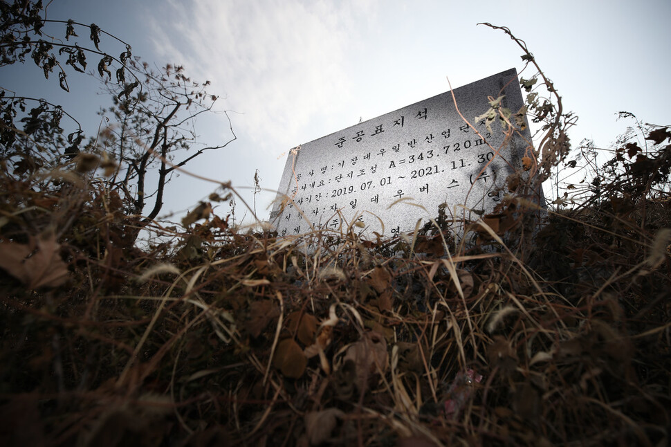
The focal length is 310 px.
To fit around the brown withered leaf near (368, 356), the fingers should spread 5.6 centimeters.
In real life, the granite stone marker is about 97.1 centimeters long.
The distance separating the granite stone marker near (403, 166) and the brown withered leaf near (368, 356) is roughly 83.6 centimeters.
